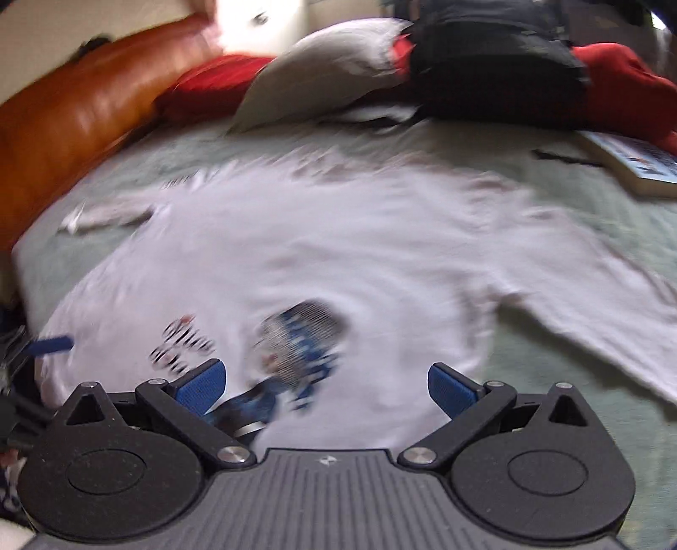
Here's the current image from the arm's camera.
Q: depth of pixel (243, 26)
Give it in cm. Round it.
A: about 149 cm
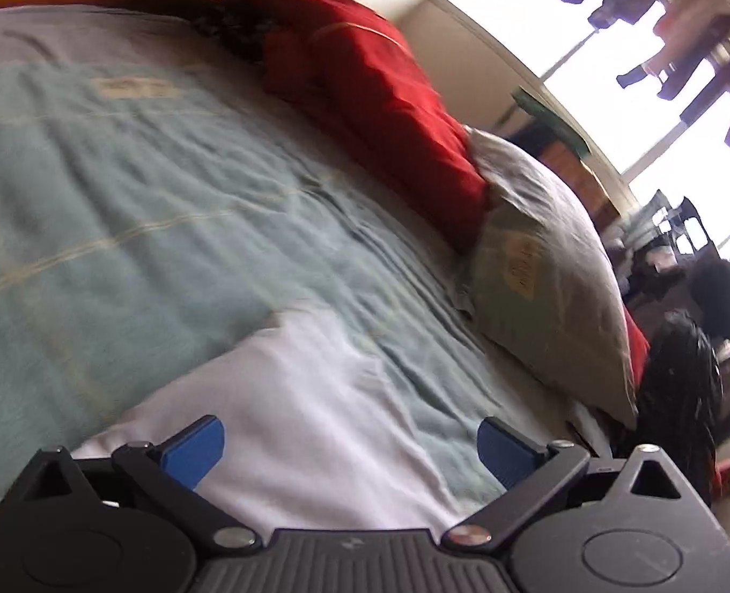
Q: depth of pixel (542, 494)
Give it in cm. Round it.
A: about 7 cm
